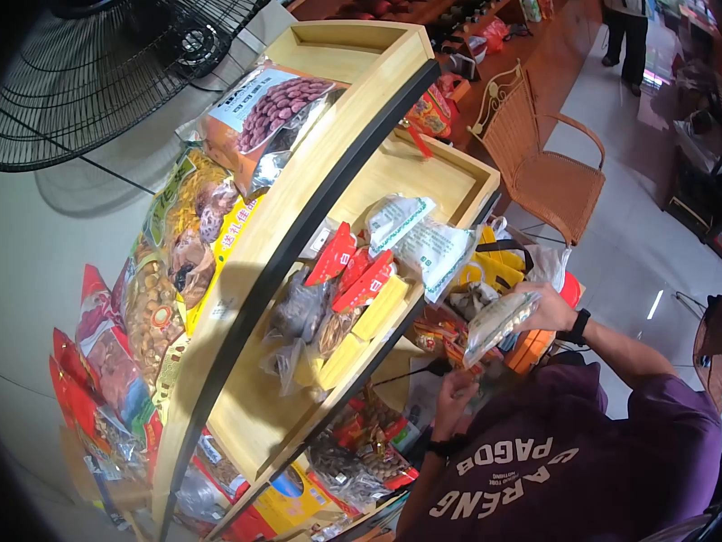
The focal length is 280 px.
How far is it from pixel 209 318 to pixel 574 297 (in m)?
0.83

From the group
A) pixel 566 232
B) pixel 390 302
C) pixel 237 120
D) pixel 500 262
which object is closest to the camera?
pixel 237 120

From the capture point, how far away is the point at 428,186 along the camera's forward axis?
0.65 metres

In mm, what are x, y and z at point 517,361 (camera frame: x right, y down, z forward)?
(450, 268, 683)

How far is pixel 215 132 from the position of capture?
0.31 metres

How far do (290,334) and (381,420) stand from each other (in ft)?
1.80

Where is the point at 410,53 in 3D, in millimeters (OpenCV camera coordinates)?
(57, -275, 266)

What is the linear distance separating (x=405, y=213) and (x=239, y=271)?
31.9cm

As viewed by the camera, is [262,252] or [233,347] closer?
[262,252]

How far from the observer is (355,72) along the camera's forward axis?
1.108 ft

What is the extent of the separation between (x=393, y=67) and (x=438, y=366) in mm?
904

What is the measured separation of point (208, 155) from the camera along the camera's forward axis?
1.114ft

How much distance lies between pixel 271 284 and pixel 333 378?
13.22 inches

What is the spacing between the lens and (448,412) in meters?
0.52

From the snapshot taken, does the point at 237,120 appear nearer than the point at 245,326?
Yes

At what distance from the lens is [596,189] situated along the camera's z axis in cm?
91.6

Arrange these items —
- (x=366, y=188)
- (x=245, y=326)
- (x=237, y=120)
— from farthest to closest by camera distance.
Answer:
(x=366, y=188) > (x=245, y=326) > (x=237, y=120)

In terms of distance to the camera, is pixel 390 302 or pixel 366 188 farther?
pixel 366 188

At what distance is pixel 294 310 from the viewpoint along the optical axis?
62.1 centimetres

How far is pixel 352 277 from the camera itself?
51.3 cm

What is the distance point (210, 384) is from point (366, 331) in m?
0.33

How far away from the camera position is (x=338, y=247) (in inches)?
22.09

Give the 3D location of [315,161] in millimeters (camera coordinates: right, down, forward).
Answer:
(-53, -123, 294)
